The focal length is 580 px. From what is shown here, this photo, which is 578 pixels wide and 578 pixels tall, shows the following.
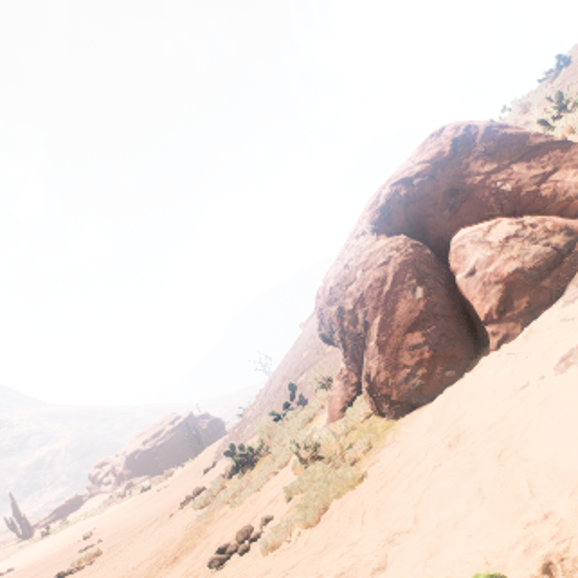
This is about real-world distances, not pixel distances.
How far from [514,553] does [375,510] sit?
1.63m

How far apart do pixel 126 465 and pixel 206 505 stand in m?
47.4

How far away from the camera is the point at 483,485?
10.1ft

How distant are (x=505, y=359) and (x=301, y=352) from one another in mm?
8974

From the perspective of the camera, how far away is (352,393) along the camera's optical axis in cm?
731

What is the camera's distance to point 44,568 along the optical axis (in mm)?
13364

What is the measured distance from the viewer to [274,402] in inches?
510

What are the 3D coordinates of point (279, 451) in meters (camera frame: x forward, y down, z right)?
(7.76, 2.29, -0.12)

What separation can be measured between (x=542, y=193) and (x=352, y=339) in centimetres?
251

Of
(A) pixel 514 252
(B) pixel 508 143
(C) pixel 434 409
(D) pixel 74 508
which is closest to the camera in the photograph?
(C) pixel 434 409

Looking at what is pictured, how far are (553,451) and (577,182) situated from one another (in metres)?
4.14

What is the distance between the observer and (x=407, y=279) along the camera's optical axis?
5.94 meters

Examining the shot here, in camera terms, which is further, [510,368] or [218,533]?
[218,533]

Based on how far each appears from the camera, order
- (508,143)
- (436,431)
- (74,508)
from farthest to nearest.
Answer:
1. (74,508)
2. (508,143)
3. (436,431)

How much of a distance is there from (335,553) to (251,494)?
3.79m

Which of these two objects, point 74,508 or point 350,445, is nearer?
point 350,445

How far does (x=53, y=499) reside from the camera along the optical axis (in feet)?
249

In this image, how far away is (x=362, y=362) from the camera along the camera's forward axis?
21.0ft

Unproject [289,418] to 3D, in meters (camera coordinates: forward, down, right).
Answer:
(9.60, 2.26, 0.01)

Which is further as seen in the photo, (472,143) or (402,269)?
(472,143)

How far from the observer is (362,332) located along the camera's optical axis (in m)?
6.22

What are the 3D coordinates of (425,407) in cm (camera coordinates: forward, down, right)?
(535, 116, 131)

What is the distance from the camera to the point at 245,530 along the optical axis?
206 inches
